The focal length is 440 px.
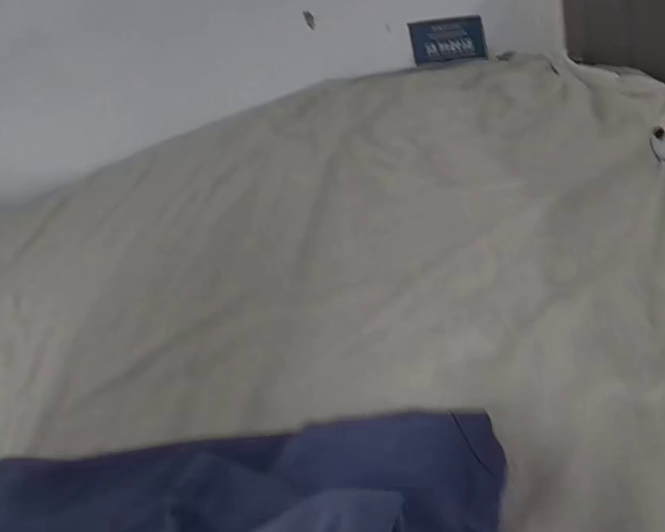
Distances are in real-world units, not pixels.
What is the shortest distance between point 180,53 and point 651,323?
1159 mm

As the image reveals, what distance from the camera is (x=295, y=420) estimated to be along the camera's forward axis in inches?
10.38

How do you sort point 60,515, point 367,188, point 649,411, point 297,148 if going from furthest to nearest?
point 297,148 > point 367,188 > point 60,515 > point 649,411

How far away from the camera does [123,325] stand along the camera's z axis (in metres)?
0.404

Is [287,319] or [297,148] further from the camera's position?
[297,148]

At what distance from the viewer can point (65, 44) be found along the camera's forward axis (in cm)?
100.2

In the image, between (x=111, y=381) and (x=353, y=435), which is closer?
(x=353, y=435)

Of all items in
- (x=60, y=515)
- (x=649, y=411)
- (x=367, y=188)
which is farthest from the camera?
(x=367, y=188)

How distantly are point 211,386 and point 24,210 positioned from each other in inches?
42.87

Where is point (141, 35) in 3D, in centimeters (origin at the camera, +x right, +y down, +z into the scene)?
(-47.4, -62.5, 101.6)

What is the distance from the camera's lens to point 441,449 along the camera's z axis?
0.704 feet

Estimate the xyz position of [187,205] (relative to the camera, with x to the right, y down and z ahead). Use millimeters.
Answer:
(-198, -90, 601)

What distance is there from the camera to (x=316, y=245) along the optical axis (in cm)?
41.7

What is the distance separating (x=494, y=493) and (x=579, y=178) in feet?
1.117

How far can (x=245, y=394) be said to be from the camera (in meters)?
0.292

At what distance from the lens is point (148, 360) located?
350 mm

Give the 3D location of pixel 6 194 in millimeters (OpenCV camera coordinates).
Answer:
(-1058, -310, 1231)

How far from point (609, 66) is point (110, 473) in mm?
954

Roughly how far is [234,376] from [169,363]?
68 millimetres

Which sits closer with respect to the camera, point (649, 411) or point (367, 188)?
point (649, 411)

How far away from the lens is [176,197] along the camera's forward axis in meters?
0.647

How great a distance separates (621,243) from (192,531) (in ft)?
1.238

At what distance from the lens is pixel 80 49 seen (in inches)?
40.06
